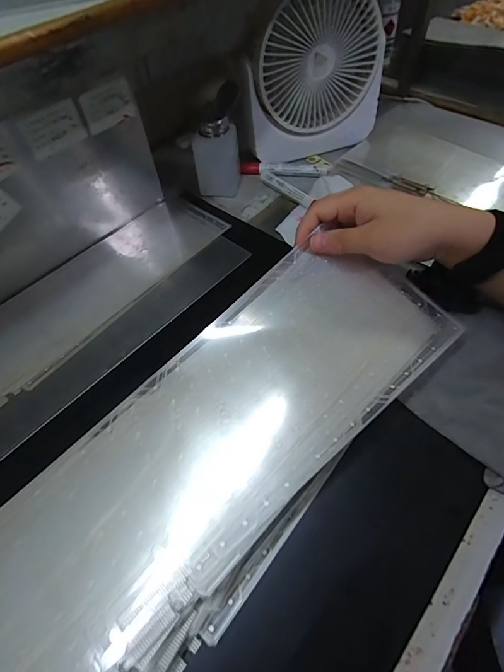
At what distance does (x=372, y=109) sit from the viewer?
1.733 feet

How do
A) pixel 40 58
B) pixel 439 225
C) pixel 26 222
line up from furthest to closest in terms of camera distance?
pixel 26 222 > pixel 439 225 > pixel 40 58

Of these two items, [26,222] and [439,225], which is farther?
[26,222]

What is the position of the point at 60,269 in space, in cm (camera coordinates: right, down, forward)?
(-23.6, -8.2, 44.5)

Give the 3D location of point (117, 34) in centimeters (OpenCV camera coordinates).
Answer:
(-8.8, -19.8, 23.2)

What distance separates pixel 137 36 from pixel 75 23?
4.7 cm

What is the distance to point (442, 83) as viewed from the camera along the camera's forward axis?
63.6cm

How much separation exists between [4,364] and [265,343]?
269 millimetres

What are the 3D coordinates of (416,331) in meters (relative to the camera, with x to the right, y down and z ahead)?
(0.149, -0.004, 0.328)

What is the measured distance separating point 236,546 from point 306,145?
0.52 m

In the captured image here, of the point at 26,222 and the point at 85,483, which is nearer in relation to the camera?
the point at 85,483

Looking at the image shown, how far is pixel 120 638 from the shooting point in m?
0.22

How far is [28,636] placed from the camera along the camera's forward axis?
0.22m

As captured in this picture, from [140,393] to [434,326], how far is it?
264 millimetres

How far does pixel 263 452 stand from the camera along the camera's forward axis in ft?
0.88

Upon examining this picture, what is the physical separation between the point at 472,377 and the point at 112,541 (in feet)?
1.04

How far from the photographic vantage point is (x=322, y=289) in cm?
34.0

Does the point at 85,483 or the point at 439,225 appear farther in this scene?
the point at 439,225

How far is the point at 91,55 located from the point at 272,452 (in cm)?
29.4

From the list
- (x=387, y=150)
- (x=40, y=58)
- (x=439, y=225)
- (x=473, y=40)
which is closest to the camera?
(x=40, y=58)

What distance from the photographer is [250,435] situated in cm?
27.6

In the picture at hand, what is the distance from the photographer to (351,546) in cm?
28.4

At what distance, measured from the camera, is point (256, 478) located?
0.26m
